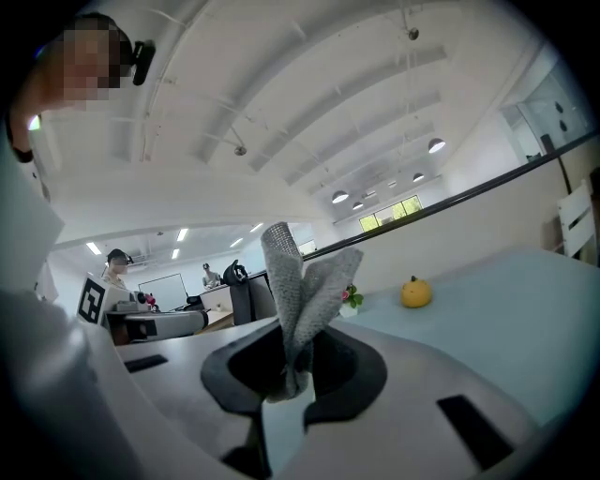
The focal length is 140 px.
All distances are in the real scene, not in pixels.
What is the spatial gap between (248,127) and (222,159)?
898mm

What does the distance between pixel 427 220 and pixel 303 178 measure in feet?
14.709

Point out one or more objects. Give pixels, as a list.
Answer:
- cloth [300,281]

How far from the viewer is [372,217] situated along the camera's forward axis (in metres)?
5.442

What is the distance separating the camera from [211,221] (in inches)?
97.03

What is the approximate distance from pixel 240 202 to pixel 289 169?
73.20 inches

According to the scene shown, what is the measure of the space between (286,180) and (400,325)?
4.796 m

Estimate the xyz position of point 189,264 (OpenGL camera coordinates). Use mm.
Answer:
(-4338, -841, -4726)

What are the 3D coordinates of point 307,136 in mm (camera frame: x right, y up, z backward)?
(175, 2618, -2966)

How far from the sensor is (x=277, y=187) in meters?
4.146

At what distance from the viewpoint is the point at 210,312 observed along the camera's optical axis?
4.647ft

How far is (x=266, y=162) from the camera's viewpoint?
3201mm

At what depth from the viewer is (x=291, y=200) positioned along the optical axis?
448.7 cm

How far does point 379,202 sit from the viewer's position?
5211 mm

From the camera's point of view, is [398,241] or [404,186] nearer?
[398,241]

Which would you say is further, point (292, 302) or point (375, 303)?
point (375, 303)

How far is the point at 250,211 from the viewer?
3239 millimetres

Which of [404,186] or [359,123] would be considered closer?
[359,123]
